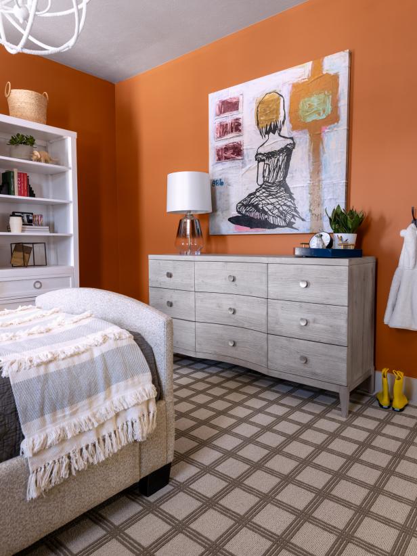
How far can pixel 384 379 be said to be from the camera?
7.80 ft

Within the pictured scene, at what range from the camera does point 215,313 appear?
2832 millimetres

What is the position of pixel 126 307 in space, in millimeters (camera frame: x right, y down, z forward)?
(-339, 123, 1631)

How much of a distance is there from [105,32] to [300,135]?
179cm

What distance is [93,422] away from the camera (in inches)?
49.3

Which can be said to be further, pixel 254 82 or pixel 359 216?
pixel 254 82

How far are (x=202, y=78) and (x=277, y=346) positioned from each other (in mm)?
2423

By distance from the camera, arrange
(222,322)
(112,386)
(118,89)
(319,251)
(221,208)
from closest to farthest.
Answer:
(112,386)
(319,251)
(222,322)
(221,208)
(118,89)

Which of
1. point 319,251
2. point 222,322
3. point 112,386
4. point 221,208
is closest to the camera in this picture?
point 112,386

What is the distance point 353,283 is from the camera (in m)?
2.23

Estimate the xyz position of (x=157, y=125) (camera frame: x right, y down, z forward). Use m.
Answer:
(-0.50, -1.48, 3.81)

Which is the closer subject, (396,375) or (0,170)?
(396,375)

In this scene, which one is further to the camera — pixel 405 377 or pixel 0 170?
pixel 0 170

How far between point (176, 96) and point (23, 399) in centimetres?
323

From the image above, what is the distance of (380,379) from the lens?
2555 mm

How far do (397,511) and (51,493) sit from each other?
48.1 inches

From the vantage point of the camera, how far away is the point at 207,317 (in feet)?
9.45

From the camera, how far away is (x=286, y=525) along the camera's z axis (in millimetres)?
1383

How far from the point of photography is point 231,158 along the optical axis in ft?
10.6

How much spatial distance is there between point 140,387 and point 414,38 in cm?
251

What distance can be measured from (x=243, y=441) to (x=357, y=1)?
9.08ft

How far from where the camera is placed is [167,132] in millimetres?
3732

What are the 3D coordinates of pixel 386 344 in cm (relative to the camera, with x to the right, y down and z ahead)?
(116, 43, 256)
